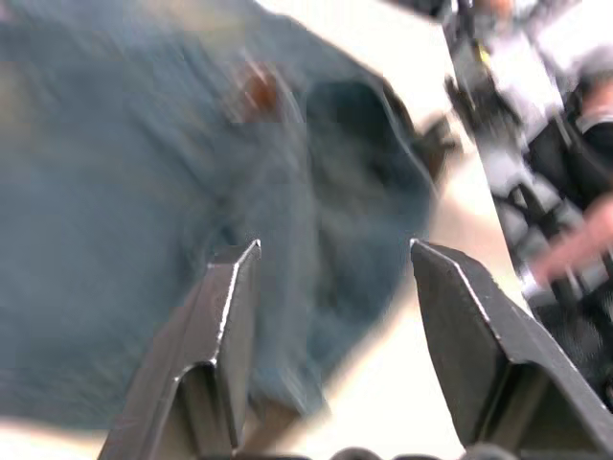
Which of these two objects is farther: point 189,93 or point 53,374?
point 189,93

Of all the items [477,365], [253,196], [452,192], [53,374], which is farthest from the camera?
[452,192]

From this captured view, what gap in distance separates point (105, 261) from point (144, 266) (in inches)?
0.81

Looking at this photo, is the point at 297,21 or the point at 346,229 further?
the point at 297,21

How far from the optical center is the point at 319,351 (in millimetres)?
214

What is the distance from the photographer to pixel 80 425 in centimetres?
16.2

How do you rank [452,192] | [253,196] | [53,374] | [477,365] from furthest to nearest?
[452,192] > [253,196] > [53,374] > [477,365]

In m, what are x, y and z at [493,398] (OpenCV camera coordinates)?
(0.031, 0.029, 0.063)

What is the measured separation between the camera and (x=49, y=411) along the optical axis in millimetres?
162

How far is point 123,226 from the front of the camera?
0.224 m

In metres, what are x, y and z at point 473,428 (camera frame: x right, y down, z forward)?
(0.031, 0.037, 0.068)

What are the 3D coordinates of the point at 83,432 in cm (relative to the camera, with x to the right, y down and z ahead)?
(-9.6, 8.9, 16.1)

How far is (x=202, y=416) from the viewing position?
6.1cm

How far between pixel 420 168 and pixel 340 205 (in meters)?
0.090

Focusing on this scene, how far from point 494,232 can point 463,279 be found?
0.304 m

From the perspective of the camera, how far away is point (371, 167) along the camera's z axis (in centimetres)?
32.6

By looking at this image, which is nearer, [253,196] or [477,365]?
[477,365]

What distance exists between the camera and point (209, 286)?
73 millimetres

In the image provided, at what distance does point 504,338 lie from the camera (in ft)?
0.201

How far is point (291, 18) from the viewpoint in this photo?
1.517 ft

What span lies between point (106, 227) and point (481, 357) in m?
0.216

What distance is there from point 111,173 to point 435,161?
27.3cm

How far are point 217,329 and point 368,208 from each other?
0.795 feet
